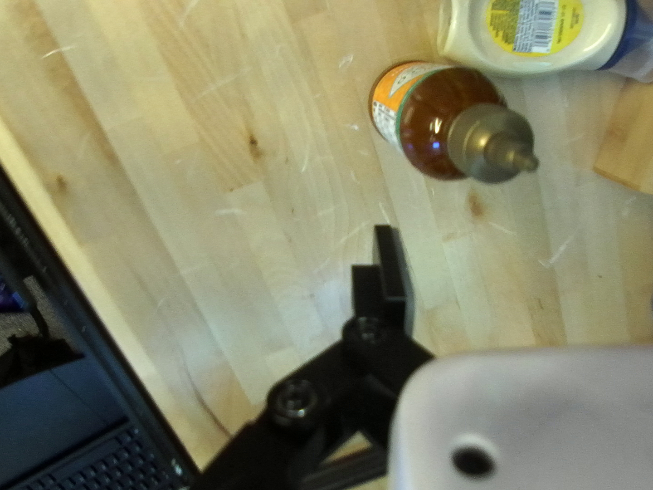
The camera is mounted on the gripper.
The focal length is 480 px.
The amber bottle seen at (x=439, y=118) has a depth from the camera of 22 centimetres.
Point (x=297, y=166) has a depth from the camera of 34 centimetres.
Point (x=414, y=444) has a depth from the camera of 7 centimetres.
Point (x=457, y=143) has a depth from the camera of 20 centimetres.
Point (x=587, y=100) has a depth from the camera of 34 centimetres.
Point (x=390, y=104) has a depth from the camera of 26 centimetres.
